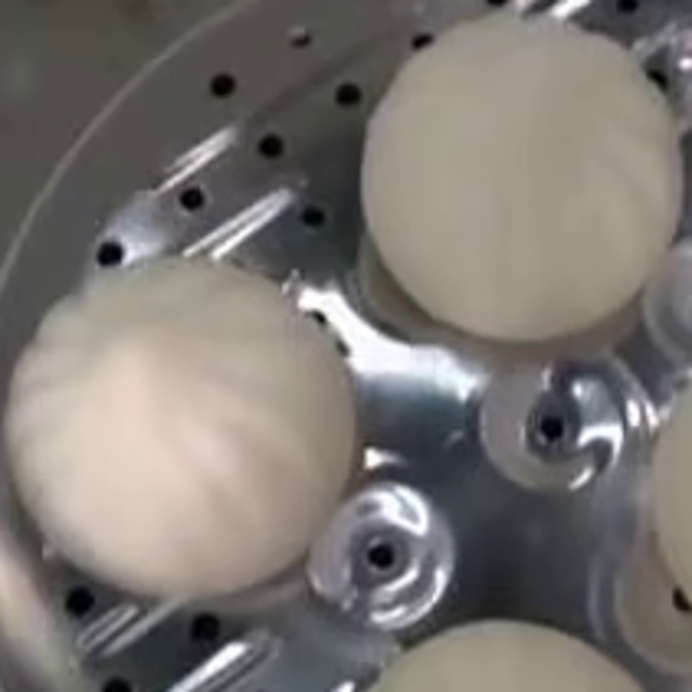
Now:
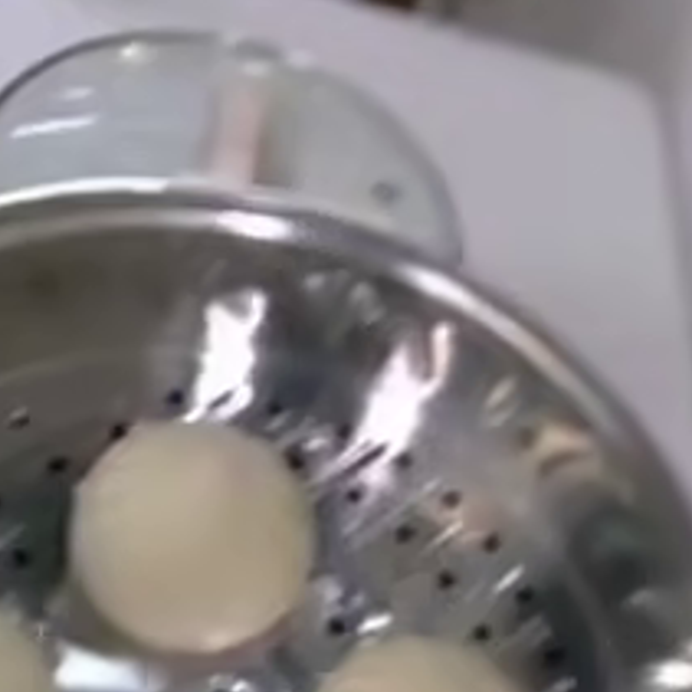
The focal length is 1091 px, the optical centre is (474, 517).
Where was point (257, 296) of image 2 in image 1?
out of view
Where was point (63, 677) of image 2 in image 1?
[359, 368]
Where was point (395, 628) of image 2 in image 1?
out of view
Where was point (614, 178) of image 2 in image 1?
out of view
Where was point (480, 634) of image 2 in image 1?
out of view
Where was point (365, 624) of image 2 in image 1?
out of view
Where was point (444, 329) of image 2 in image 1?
out of view
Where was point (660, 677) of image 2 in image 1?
out of view
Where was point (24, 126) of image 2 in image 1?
out of view
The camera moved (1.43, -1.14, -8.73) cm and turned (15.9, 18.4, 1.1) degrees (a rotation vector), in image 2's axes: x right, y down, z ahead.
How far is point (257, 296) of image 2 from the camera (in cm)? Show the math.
Match in image 1: out of view, so can't triangulate
Depth by eye: about 38.0 cm
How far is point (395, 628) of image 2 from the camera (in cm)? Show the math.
Match in image 1: out of view, so can't triangulate
Depth by eye: about 37.3 cm
